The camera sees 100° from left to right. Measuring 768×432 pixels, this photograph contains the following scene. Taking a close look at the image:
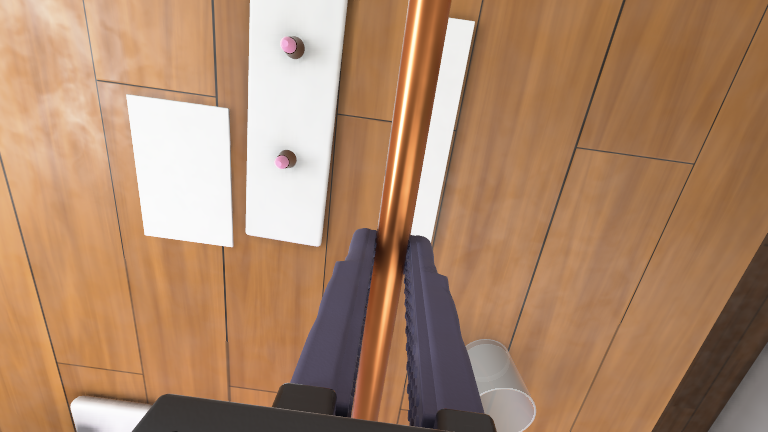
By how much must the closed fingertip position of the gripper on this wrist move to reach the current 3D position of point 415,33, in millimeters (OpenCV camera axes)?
(8, -83, -46)

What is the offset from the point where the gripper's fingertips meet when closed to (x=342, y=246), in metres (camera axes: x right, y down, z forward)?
(-0.059, 0.025, 0.269)

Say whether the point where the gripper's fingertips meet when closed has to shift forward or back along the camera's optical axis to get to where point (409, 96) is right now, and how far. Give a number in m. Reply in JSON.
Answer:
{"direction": "back", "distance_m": 0.039}

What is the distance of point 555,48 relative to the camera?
0.347m

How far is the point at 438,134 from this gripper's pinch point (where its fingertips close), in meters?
0.240

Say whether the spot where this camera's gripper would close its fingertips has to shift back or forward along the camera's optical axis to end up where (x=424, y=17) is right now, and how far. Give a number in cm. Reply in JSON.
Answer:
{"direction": "back", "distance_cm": 4.9}

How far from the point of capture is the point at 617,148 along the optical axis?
379 mm

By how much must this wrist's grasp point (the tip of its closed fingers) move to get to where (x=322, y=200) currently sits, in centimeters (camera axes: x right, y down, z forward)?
(-8.0, -3.5, 23.8)

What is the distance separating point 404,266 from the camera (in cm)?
16.0

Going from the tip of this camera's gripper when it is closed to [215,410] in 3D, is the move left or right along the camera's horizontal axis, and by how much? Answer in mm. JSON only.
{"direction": "left", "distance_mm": 32}

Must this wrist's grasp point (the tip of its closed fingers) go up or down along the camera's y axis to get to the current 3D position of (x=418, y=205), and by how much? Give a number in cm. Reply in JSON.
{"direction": "up", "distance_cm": 2.9}

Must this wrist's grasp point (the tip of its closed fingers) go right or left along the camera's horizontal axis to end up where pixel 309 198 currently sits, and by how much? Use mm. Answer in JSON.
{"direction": "left", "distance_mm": 96}

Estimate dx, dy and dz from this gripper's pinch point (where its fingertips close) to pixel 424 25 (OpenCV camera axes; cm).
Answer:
(1.1, -8.5, -4.8)

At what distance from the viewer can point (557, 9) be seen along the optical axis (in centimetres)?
33.5

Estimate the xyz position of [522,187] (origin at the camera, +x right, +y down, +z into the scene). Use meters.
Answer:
(0.169, -0.035, 0.399)

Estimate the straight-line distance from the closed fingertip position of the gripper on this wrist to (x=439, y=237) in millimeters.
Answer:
268

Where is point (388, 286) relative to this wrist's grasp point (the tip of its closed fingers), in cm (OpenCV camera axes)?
(-0.1, 1.8, -1.0)

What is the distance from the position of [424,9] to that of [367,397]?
7.40 inches
